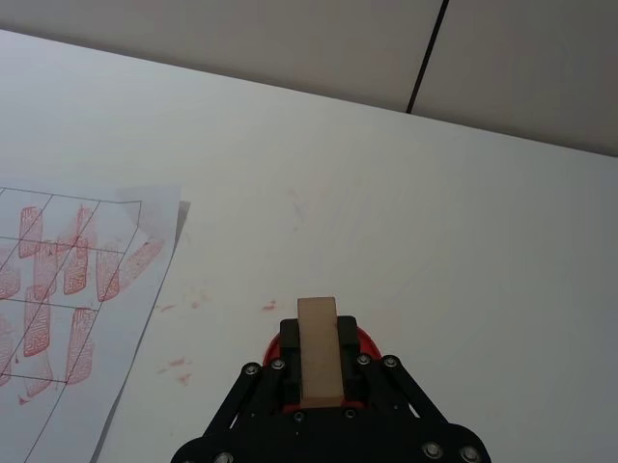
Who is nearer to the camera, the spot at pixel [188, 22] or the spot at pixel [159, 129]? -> spot at pixel [159, 129]
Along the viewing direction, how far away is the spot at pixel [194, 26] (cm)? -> 35.4
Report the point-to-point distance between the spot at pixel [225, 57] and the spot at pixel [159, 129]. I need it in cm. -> 12.1
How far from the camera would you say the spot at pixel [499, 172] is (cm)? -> 31.0
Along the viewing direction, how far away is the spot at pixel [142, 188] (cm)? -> 26.4
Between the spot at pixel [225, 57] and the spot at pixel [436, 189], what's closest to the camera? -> spot at pixel [436, 189]
